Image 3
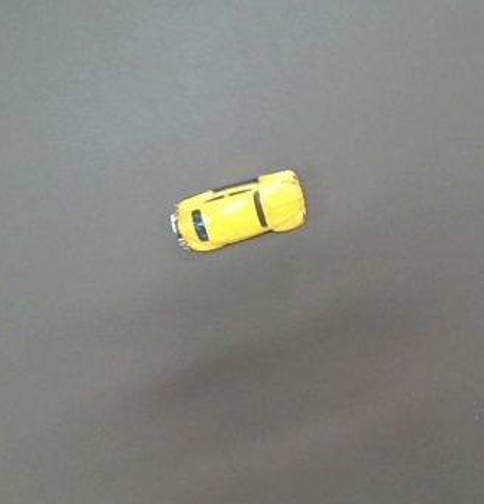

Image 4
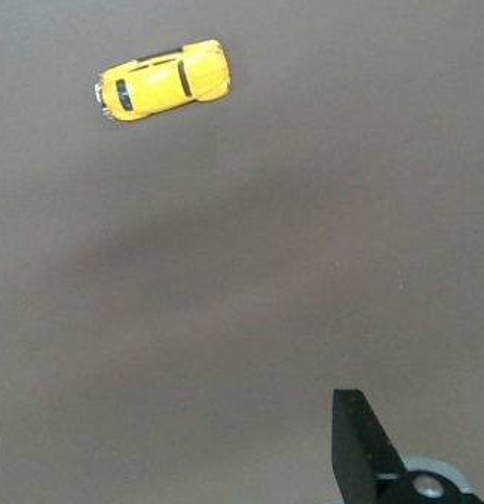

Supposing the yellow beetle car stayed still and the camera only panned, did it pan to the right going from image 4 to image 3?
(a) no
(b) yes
(a) no
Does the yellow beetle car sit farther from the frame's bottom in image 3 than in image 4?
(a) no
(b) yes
(a) no
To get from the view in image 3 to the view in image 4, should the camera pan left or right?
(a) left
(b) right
(b) right
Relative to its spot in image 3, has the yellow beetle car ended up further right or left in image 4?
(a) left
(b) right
(a) left
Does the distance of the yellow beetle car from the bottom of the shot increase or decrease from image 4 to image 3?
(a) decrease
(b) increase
(a) decrease
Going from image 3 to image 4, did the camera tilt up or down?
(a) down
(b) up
(a) down
